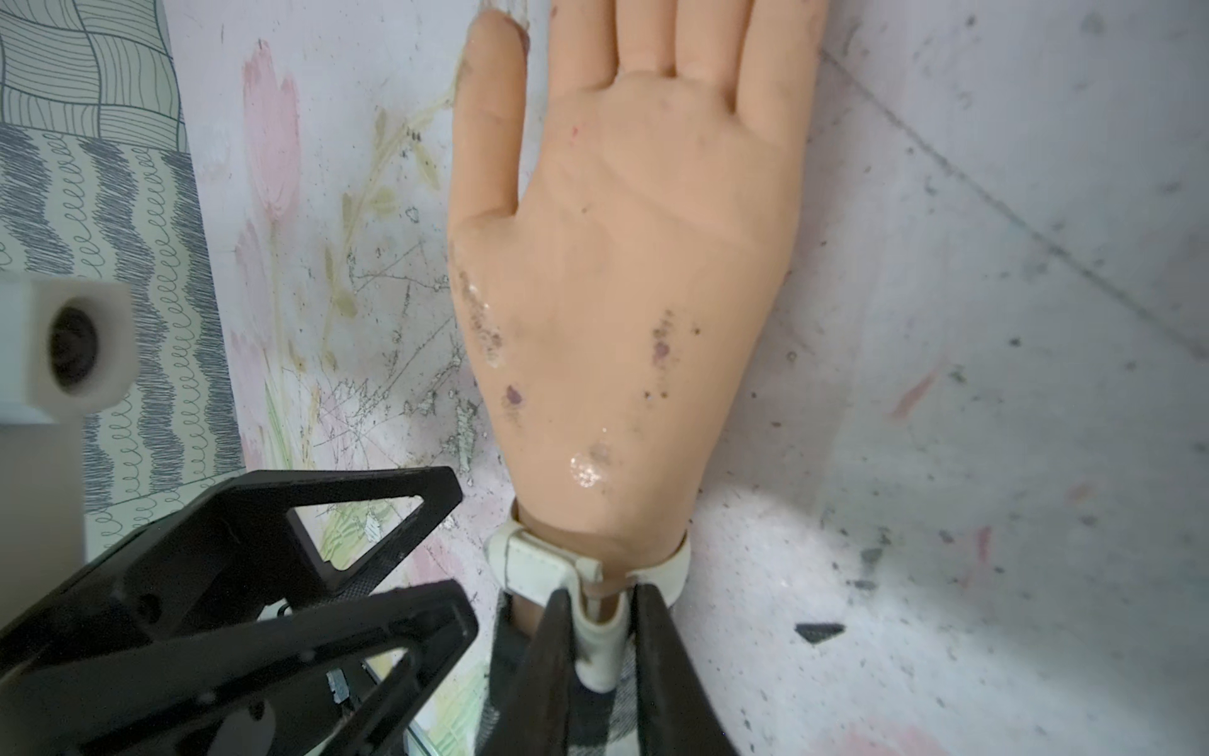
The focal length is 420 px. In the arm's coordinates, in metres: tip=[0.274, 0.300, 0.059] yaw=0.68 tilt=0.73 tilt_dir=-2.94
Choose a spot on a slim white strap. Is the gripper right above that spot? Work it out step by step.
Slim white strap: at (535, 568)
Spot straight below the gripper: (601, 611)
Error right in the image: about -0.016 m
Error up in the image: about 0.006 m
Image right, in the arm's axes = (cos(yaw), sin(yaw)) = (cos(0.68), sin(0.68)) = (0.778, 0.629)
Image up, in the arm's axes = (-sin(yaw), cos(yaw)) = (-0.629, 0.778)
Move = error right * image right + error up * image up = -0.016 * (0.778, 0.629) + 0.006 * (-0.629, 0.778) = (-0.016, -0.005) m
New position = tip + move = (0.274, 0.300) + (-0.016, -0.005) = (0.258, 0.295) m
Distance to move = sqrt((-0.016)^2 + (-0.005)^2) = 0.017 m
Lined up (within 0.02 m)? 0.017 < 0.02, so yes
